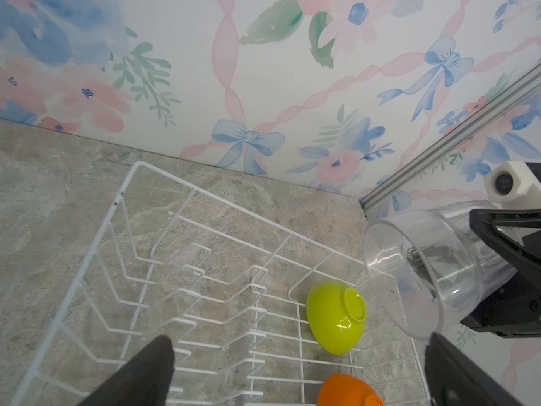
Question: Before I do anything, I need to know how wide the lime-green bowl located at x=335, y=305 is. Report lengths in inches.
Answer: 3.8 in

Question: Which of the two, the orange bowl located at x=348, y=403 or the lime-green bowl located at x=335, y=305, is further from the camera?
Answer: the lime-green bowl

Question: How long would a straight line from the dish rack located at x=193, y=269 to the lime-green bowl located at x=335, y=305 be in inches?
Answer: 8.6 in

